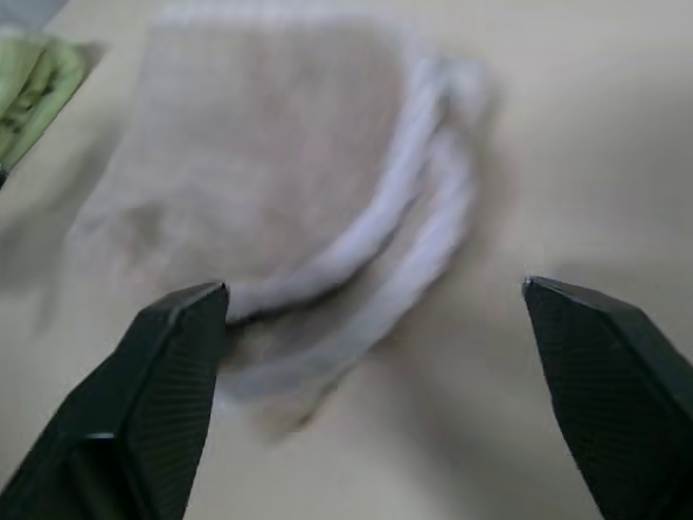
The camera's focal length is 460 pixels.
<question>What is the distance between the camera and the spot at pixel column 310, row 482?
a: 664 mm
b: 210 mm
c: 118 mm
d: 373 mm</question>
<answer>c</answer>
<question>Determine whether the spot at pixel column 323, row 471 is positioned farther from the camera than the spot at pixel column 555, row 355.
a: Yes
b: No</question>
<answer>a</answer>
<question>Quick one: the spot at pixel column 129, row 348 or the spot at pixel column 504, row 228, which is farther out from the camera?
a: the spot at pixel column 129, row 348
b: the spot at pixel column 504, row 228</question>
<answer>b</answer>
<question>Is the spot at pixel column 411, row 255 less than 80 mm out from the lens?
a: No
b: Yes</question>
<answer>a</answer>
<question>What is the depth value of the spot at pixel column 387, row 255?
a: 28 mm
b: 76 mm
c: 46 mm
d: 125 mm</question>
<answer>d</answer>
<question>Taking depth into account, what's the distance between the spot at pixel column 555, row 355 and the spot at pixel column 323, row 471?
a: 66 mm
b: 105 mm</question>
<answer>a</answer>
